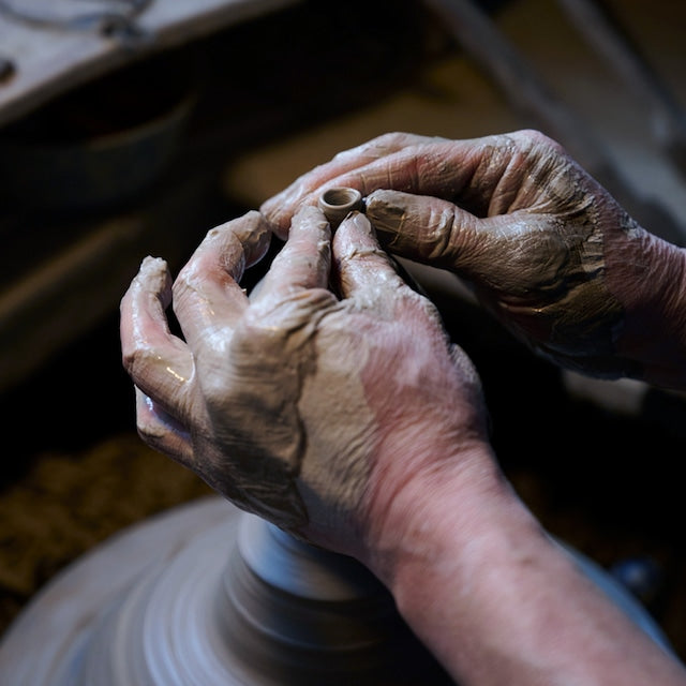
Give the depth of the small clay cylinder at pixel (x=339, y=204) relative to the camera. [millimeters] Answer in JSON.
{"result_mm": 554}
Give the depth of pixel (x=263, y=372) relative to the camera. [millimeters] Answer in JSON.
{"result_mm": 485}
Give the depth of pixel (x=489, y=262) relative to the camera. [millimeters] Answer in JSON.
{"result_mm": 573}
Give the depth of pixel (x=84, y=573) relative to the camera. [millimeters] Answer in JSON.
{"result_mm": 780}
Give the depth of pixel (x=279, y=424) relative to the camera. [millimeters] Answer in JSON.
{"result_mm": 490}
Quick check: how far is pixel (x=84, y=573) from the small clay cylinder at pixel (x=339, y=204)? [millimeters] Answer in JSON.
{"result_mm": 330}
